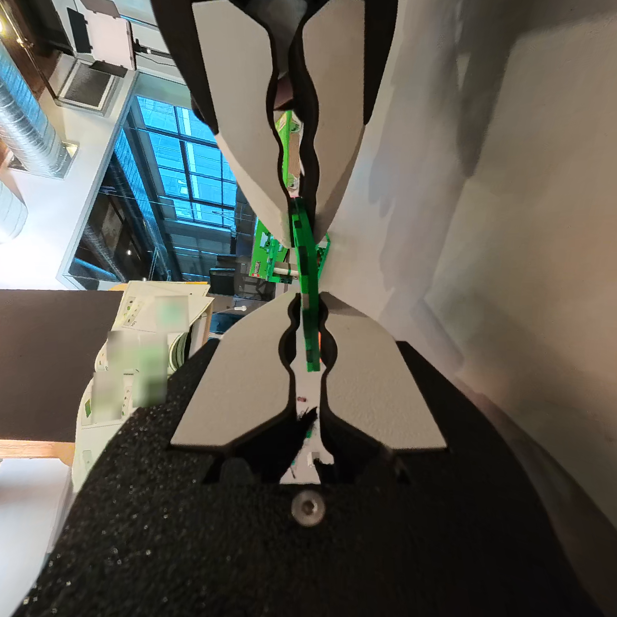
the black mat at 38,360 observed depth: 52.0 cm
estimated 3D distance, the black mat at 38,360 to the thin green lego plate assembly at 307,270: 67.0 cm
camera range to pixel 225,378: 7.9 cm
